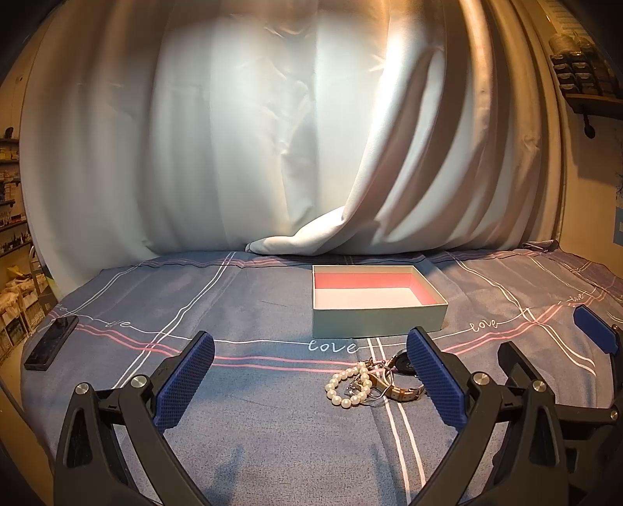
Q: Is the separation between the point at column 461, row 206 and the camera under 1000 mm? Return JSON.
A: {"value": true}
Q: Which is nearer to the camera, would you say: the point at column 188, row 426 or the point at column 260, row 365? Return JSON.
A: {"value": "point at column 188, row 426"}
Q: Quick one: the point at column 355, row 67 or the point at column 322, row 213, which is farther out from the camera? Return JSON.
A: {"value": "point at column 322, row 213"}
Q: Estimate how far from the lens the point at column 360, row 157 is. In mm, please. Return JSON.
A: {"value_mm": 461}
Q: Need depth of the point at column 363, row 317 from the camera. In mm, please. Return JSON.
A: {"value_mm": 311}
